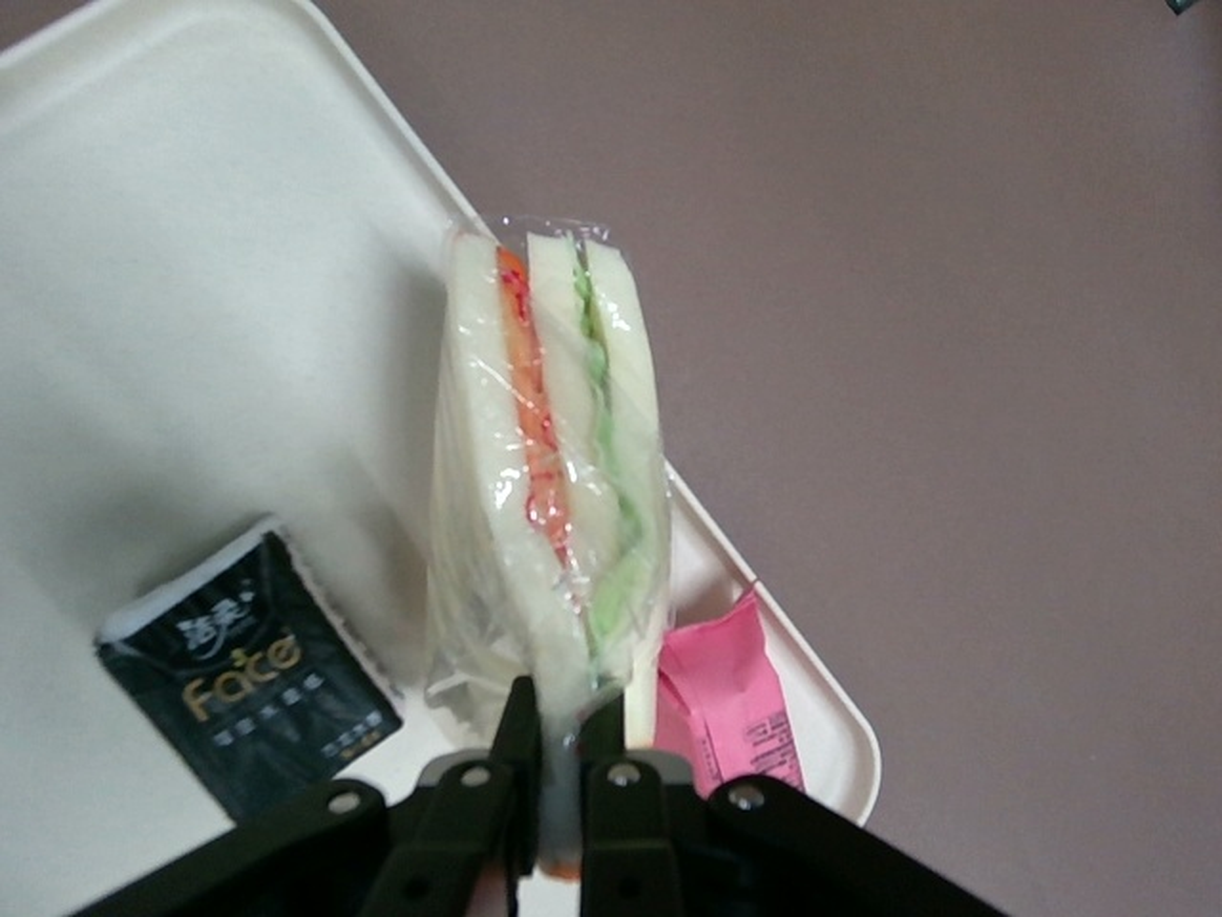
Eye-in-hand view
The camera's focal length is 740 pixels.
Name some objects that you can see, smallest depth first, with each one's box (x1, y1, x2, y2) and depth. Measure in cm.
black tissue packet: [95, 518, 401, 821], 20.5 cm
white tray: [0, 0, 880, 915], 22.5 cm
pink packet: [655, 588, 804, 797], 24.9 cm

